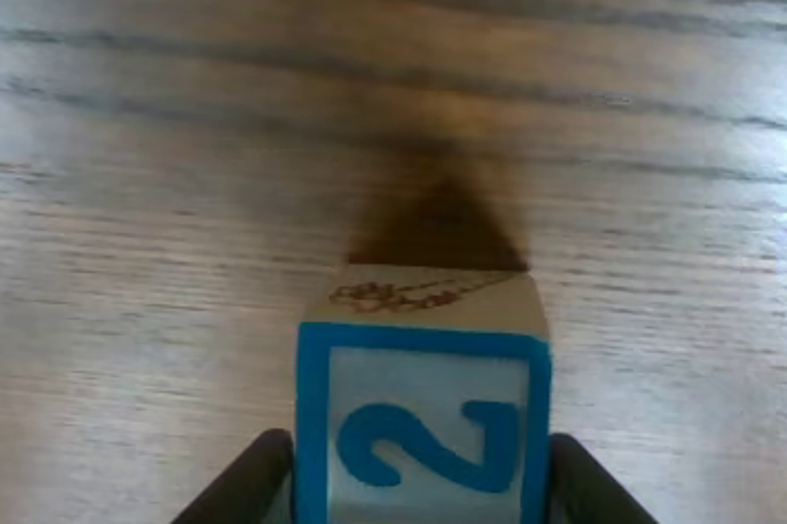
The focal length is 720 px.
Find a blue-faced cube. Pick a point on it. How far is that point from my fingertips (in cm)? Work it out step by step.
Where the fingertips would meet: at (412, 468), depth ≈ 9.5 cm
Blue-faced cube: at (423, 338), depth ≈ 8.2 cm
Forward = object depth - fingertip depth = 8.2 - 9.5 = -1.3 cm
Right of the fingertips ≈ 0.1 cm
Down from the fingertips ≈ -1.9 cm
Distance = sqrt(forward^2 + right^2 + down^2) = sqrt((-1.3)^2 + 0.1^2 + (-1.9)^2) = 2.3 cm
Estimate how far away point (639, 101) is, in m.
0.089
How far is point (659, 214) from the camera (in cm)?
10.1
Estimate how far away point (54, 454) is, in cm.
16.6
